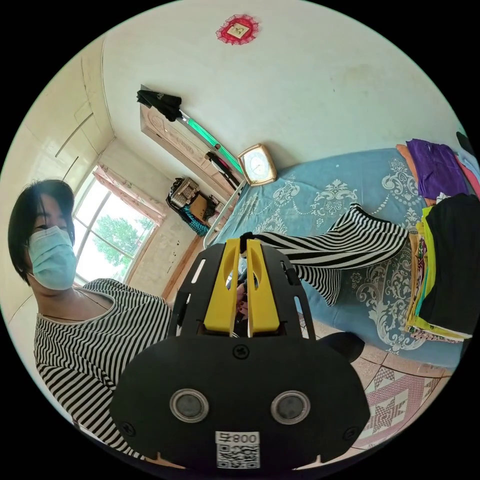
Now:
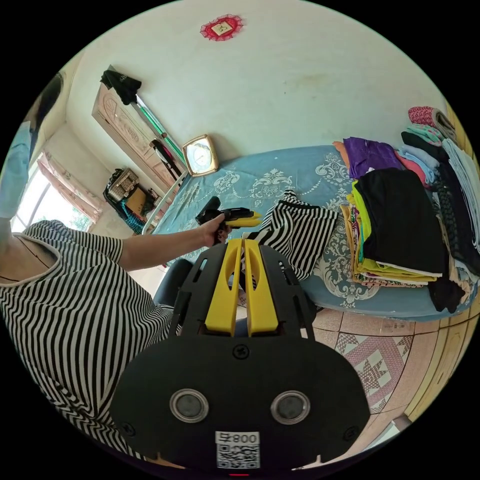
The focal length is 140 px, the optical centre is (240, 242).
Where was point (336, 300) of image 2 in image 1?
[383, 345]
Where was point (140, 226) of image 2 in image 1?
[203, 229]
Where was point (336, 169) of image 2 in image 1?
[404, 181]
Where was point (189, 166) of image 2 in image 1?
[247, 175]
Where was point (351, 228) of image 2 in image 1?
[417, 265]
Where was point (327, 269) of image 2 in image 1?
[383, 313]
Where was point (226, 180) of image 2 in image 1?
[285, 192]
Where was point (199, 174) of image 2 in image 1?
[258, 183]
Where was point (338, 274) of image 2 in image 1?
[393, 320]
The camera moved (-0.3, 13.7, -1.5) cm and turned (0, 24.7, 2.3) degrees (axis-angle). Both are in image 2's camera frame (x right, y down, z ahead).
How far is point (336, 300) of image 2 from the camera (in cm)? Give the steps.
Match in image 1: (383, 345)
Lens distortion: too large to triangulate
Depth by eye ~ 49.7 cm
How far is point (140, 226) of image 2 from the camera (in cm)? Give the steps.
Match in image 1: (203, 229)
Lens distortion: too large to triangulate
Depth by eye ~ 295.0 cm
